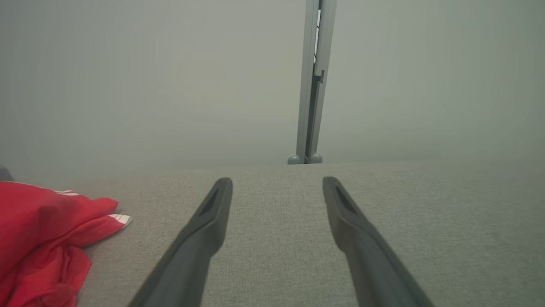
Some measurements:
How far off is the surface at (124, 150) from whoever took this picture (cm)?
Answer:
The camera is 71 cm from the surface at (124, 150).
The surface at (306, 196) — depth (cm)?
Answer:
It's 35 cm away.
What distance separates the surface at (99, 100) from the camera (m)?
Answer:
It's roughly 0.63 m from the lens.
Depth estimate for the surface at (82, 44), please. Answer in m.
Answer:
Roughly 0.57 m.
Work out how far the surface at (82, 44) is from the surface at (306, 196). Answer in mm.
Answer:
I get 651 mm.
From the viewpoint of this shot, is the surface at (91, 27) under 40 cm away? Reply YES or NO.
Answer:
NO
